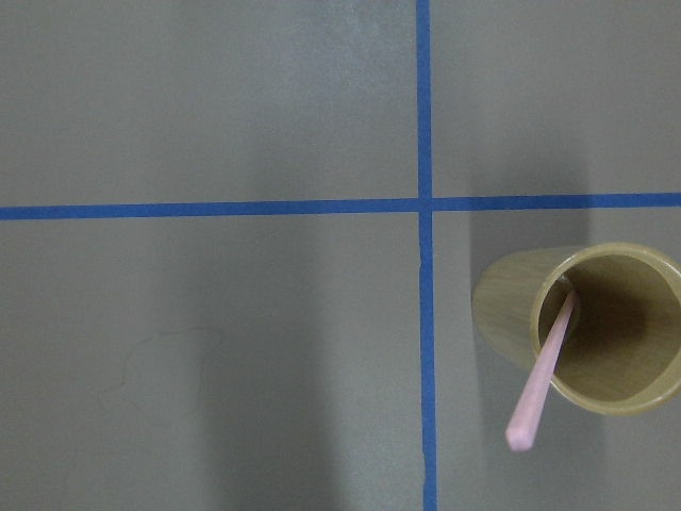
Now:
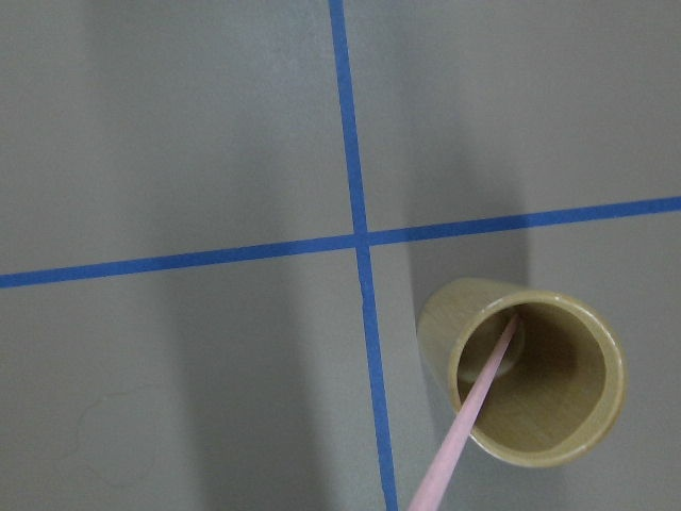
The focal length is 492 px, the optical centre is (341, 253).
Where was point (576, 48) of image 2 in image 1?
[652, 38]
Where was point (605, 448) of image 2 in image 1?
[650, 434]
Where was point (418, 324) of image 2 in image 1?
[475, 291]
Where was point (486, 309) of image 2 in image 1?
[574, 254]
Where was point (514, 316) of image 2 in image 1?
[572, 291]
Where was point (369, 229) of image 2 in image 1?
[434, 195]
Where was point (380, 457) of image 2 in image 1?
[423, 420]
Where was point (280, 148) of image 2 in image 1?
[354, 108]
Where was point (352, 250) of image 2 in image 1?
[415, 213]
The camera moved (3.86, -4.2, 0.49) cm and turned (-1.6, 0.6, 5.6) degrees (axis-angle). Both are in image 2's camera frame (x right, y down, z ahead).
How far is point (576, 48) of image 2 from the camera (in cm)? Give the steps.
Match in image 1: (652, 38)
Lens distortion: small
Without the rotation = (652, 38) rotated by (1.6, -0.6, -5.6) degrees = (626, -7)
Shift in y = -7 - 48 = -55 px
Pixels from centre = -7 - 253 = -260 px
Depth = (focal length × move down - pixels from centre × move ahead) / shift = (492 × (-4.2) - (-260) × 0.49) / (-55) = (-2066.4 - (-127.4)) / (-55) = -1939 / (-55) = 35.3 cm
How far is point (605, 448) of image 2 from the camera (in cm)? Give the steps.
Match in image 1: (650, 434)
Lens distortion: small
Without the rotation = (650, 434) rotated by (1.6, -0.6, -5.6) degrees = (655, 387)
Shift in y = 387 - 448 = -61 px
Pixels from centre = 387 - 253 = 134 px
Depth = (focal length × move down - pixels from centre × move ahead) / shift = (492 × (-4.2) - 134 × 0.49) / (-61) = (-2066.4 - 65.66) / (-61) = -2132.06 / (-61) = 35.0 cm
